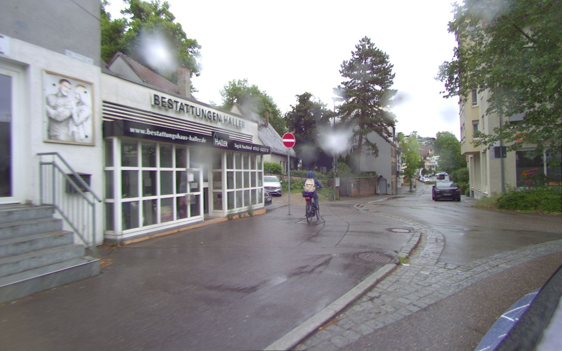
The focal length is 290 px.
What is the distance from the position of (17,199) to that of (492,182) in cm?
2441

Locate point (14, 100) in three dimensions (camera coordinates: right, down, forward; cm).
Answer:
(-453, -119, 501)

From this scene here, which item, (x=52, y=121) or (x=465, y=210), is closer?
(x=52, y=121)

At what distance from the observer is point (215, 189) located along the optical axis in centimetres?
1041

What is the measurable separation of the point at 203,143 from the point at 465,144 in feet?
87.3

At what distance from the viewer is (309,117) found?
36448 millimetres

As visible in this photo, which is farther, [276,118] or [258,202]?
[276,118]

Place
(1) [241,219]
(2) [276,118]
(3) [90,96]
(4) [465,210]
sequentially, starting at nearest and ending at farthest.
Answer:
(3) [90,96] → (1) [241,219] → (4) [465,210] → (2) [276,118]

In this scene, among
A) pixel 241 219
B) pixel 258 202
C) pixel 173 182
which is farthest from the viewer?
pixel 258 202

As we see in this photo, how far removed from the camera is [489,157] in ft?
67.7

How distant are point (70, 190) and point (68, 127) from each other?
116 centimetres

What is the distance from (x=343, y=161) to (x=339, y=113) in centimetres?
654

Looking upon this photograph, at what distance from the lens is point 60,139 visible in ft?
17.8

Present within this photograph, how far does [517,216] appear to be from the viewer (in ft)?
36.5

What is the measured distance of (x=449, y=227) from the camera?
876 cm

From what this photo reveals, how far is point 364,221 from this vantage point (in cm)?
951

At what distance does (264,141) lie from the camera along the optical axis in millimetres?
35379

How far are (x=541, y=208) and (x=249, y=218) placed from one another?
12.8 m

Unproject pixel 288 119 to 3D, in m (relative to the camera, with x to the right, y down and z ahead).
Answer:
(1.49, -6.64, 37.80)

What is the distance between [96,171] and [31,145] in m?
1.21

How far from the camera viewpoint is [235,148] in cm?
975

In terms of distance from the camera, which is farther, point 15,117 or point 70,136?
point 70,136

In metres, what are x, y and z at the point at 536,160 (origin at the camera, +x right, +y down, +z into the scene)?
(22.29, -0.99, 24.95)
